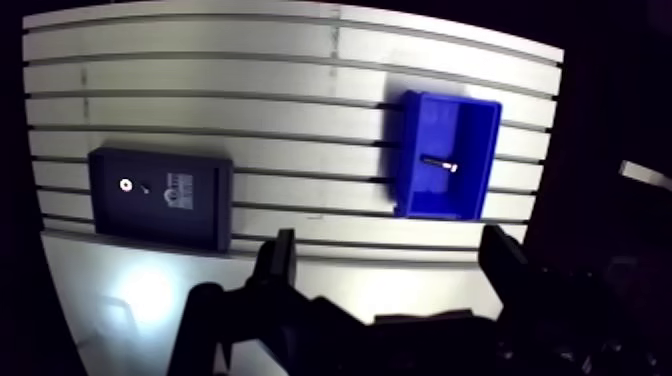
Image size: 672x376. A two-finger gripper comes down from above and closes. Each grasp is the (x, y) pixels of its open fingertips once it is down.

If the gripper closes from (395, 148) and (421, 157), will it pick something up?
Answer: Yes

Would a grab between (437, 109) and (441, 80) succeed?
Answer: Yes

